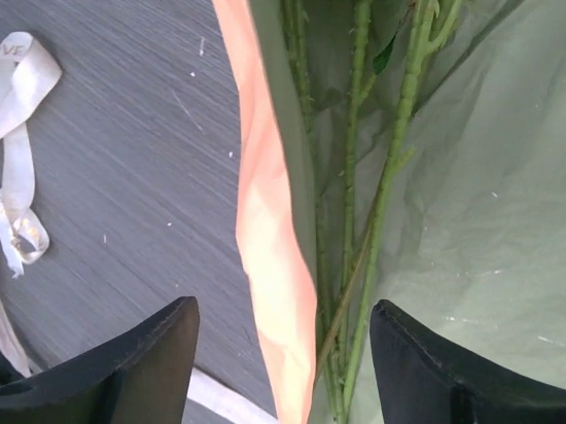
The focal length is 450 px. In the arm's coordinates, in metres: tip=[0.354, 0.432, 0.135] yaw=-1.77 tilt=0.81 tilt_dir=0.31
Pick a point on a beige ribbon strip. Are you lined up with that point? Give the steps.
Beige ribbon strip: at (21, 71)
Going straight down, the gripper lands at: (375, 250)
Gap right in the image ≈ -0.264 m
Gap up in the image ≈ 0.116 m
Image right, in the arm's axes = (cos(yaw), sin(yaw)) = (cos(-1.77), sin(-1.77)) = (-0.198, -0.980)
Image up, in the arm's axes = (-sin(yaw), cos(yaw)) = (0.980, -0.198)
Move = gap right · image right + gap up · image up = -0.264 · (-0.198, -0.980) + 0.116 · (0.980, -0.198) = (0.166, 0.236) m
Goal = tip + move = (0.354, 0.432) + (0.166, 0.236) = (0.520, 0.668) m
Distance to move = √(0.166² + 0.236²) = 0.289 m
Lined up (within 0.02 m)? 0.289 ≥ 0.02, so no
